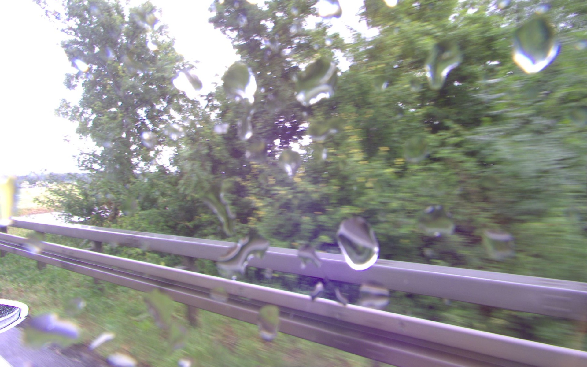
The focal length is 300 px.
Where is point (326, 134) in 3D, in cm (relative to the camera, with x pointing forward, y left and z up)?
(534, -58, 94)

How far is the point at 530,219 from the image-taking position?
3250mm

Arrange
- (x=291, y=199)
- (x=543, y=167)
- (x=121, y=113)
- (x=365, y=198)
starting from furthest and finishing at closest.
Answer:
(x=121, y=113) → (x=365, y=198) → (x=291, y=199) → (x=543, y=167)

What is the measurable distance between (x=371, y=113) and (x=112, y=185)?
20.9 feet

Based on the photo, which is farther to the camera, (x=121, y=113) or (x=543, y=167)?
(x=121, y=113)

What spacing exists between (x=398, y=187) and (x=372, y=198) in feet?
2.76

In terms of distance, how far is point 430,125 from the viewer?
6500 mm

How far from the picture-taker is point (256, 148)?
19.6 feet

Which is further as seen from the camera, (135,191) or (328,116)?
(135,191)

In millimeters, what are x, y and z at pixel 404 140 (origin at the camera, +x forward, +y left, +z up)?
(5204, -1923, 814)

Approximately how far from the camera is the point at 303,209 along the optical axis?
14.8 ft

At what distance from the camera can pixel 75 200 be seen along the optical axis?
7.85m

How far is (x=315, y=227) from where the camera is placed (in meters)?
4.46

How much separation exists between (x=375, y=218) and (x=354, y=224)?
0.40 metres

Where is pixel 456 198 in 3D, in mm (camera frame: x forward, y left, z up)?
(4069, -2205, -123)

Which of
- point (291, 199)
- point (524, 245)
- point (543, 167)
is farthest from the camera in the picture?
point (291, 199)

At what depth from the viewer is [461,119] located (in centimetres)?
554

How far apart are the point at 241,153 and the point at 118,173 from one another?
12.3 ft

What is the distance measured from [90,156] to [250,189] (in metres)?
6.81

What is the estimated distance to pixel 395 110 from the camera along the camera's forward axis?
488 centimetres

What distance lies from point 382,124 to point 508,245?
8.10 feet

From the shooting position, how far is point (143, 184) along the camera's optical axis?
7.32m

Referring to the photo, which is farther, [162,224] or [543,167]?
[162,224]
